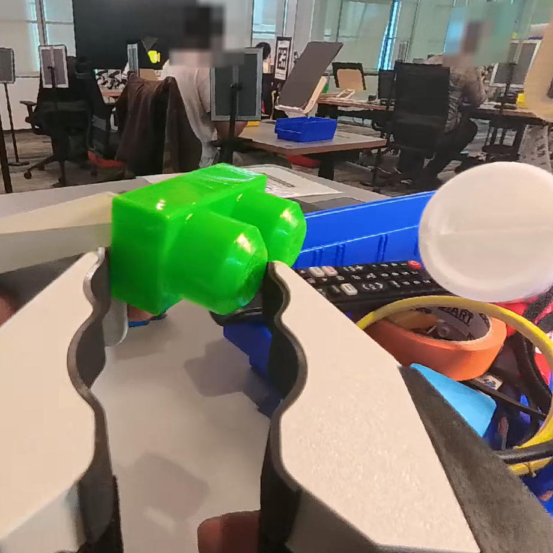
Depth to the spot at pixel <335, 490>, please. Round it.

0.07 m

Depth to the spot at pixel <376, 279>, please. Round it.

0.34 m

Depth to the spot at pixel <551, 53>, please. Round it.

0.61 m

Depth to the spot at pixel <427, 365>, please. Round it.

0.33 m

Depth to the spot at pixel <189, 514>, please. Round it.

0.23 m

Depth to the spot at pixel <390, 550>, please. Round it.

0.06 m

